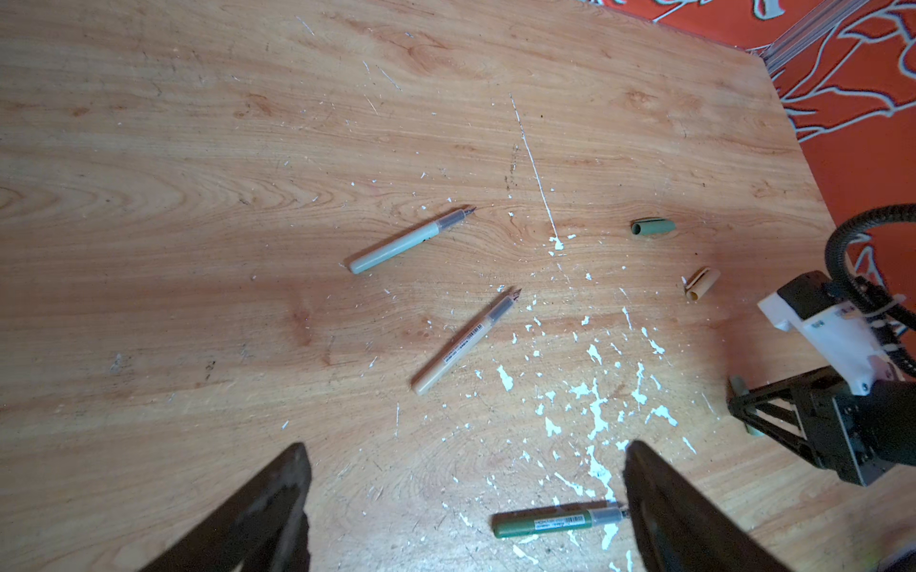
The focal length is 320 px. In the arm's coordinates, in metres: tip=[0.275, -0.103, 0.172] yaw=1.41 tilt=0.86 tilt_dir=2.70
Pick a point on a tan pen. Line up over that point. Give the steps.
Tan pen: at (466, 342)
Where the gripper would land: (395, 423)
Gap right in the picture ≈ 0.053 m
Gap up in the picture ≈ 0.056 m
Picture right, in the arm's axes = (cos(yaw), sin(yaw)) = (cos(1.41), sin(1.41)) = (0.160, 0.987)
Picture up, in the arm's axes = (-sin(yaw), cos(yaw)) = (-0.987, 0.160)
Move = gap right × picture right + gap up × picture up = 0.053 × (0.160, 0.987) + 0.056 × (-0.987, 0.160) = (-0.047, 0.061) m
New position = tip + move = (0.275, -0.103) + (-0.047, 0.061) = (0.228, -0.042) m
Distance to move = √((-0.047)² + 0.061²) = 0.077 m
Lined up already (within 0.02 m)? 0.077 ≥ 0.02, so no
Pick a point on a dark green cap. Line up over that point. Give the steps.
Dark green cap: at (653, 228)
Where the gripper would land: (395, 423)
Gap right in the picture ≈ 0.281 m
Gap up in the picture ≈ 0.187 m
Picture right, in the arm's axes = (cos(yaw), sin(yaw)) = (cos(1.41), sin(1.41)) = (0.160, 0.987)
Picture up, in the arm's axes = (-sin(yaw), cos(yaw)) = (-0.987, 0.160)
Move = gap right × picture right + gap up × picture up = 0.281 × (0.160, 0.987) + 0.187 × (-0.987, 0.160) = (-0.140, 0.307) m
New position = tip + move = (0.275, -0.103) + (-0.140, 0.307) = (0.135, 0.204) m
Distance to move = √((-0.140)² + 0.307²) = 0.337 m
Lined up already (within 0.02 m)? 0.337 ≥ 0.02, so no
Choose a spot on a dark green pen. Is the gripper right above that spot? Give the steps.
Dark green pen: at (550, 524)
Where the gripper would land: (395, 423)
Gap right in the picture ≈ 0.118 m
Gap up in the picture ≈ -0.068 m
Picture right, in the arm's axes = (cos(yaw), sin(yaw)) = (cos(1.41), sin(1.41)) = (0.160, 0.987)
Picture up, in the arm's axes = (-sin(yaw), cos(yaw)) = (-0.987, 0.160)
Move = gap right × picture right + gap up × picture up = 0.118 × (0.160, 0.987) + (-0.068) × (-0.987, 0.160) = (0.086, 0.106) m
New position = tip + move = (0.275, -0.103) + (0.086, 0.106) = (0.361, 0.003) m
Distance to move = √(0.086² + 0.106²) = 0.136 m
Lined up (within 0.02 m)? 0.136 ≥ 0.02, so no
